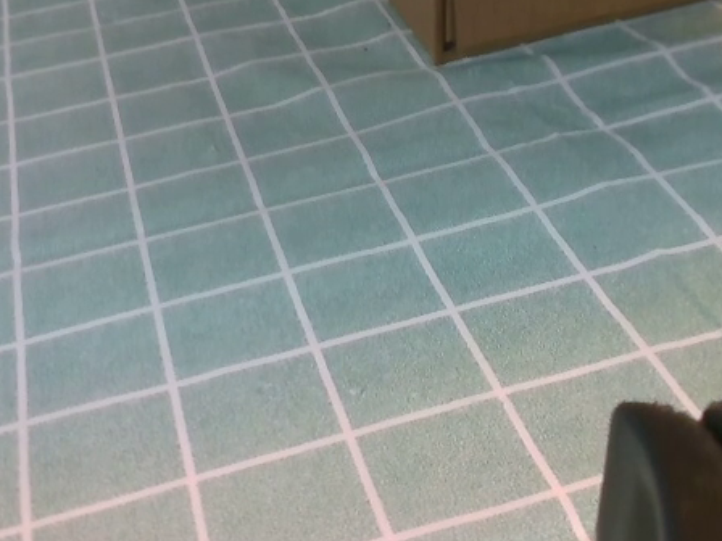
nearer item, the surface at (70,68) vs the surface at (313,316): The surface at (313,316)
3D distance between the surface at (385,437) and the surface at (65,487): 0.09 metres
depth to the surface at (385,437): 0.28 metres
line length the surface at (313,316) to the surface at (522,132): 0.13 metres
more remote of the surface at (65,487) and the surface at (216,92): The surface at (216,92)
